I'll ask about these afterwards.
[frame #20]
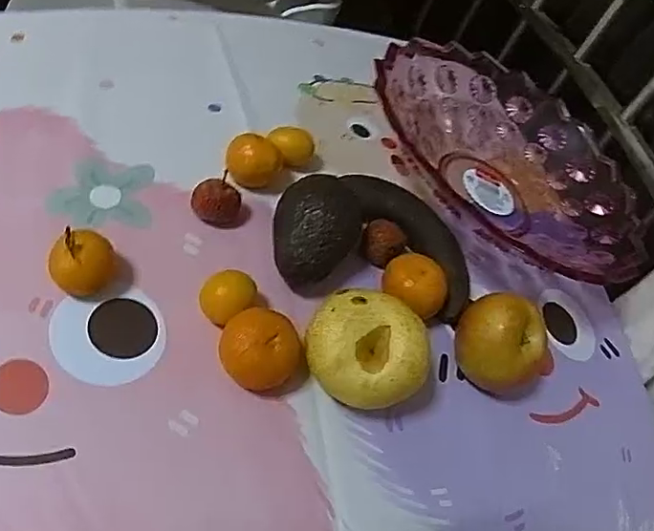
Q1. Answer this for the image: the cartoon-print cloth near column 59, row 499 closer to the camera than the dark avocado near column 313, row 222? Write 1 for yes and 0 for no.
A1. 1

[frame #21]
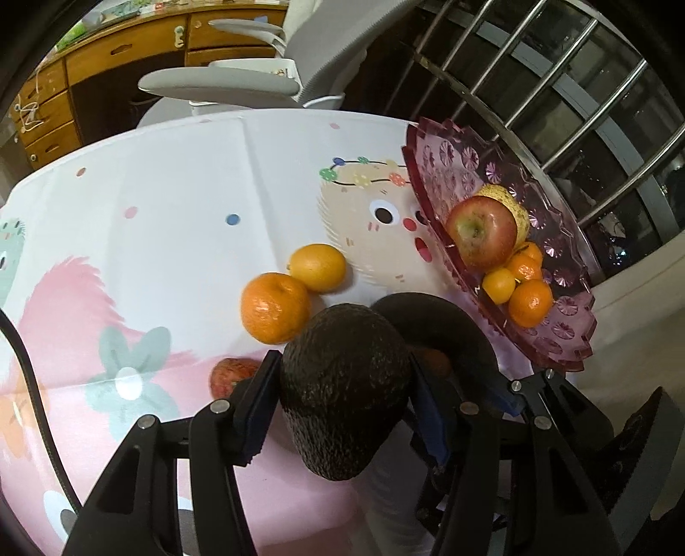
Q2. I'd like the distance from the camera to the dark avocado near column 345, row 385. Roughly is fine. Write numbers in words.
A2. three inches

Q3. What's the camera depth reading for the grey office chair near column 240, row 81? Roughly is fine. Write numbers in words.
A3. ten inches

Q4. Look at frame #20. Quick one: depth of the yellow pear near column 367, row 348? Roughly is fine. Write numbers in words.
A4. thirteen inches

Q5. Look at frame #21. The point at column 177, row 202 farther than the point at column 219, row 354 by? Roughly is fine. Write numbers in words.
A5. one inch

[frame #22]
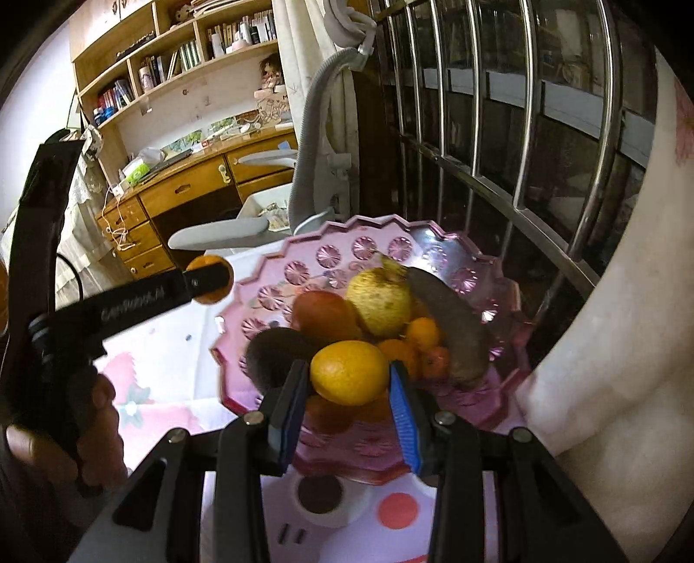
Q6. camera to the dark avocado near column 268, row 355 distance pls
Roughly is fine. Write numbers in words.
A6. seven inches

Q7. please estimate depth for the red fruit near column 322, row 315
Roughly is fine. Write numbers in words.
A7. nine inches

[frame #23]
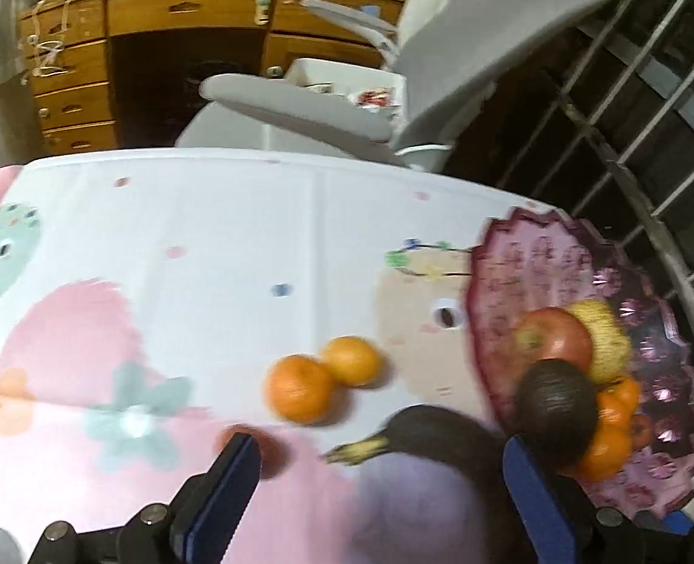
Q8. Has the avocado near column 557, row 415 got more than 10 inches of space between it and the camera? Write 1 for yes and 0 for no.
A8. 0

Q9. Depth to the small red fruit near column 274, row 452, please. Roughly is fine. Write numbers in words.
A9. eight inches

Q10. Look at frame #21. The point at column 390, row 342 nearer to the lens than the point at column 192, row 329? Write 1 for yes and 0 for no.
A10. 1

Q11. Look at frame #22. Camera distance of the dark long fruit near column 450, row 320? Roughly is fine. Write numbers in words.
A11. nine inches

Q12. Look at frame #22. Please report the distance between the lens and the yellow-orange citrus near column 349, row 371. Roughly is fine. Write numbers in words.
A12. four inches

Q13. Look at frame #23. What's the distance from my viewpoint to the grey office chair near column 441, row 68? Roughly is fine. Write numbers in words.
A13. twenty inches

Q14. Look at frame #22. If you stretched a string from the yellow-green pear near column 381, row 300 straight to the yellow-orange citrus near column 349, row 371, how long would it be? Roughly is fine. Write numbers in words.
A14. five inches

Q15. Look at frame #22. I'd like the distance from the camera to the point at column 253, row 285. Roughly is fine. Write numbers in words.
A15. eleven inches

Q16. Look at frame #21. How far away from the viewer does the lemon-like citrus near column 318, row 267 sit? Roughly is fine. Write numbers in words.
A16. six inches

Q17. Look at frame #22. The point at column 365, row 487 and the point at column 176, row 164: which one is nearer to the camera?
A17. the point at column 365, row 487

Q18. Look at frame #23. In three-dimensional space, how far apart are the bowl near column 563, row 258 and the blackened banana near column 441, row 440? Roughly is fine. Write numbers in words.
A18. eight inches

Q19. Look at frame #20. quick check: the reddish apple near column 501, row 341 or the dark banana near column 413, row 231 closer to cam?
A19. the reddish apple

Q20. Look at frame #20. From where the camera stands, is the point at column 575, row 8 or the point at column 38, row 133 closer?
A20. the point at column 38, row 133

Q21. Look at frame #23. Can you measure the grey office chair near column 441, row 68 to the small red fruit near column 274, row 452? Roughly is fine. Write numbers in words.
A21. twenty-three inches

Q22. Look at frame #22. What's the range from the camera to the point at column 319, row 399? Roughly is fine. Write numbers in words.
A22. seven inches

